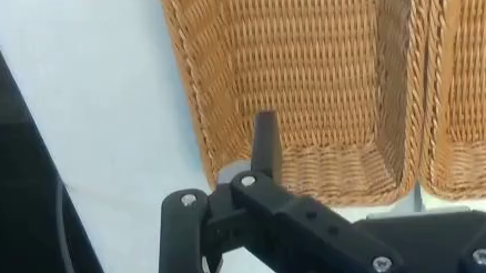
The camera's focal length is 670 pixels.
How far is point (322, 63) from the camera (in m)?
0.608
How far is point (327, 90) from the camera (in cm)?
62.8
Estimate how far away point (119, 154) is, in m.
0.698
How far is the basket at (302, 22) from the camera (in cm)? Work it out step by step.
Real size ≈ 19.7 cm
Edge pixels: (180, 66), (424, 66)
Size in the image = 424 - 180 = 244 px
Distance = focal length × real size / size in the image = 670 × 19.7 / 244 = 54.1 cm
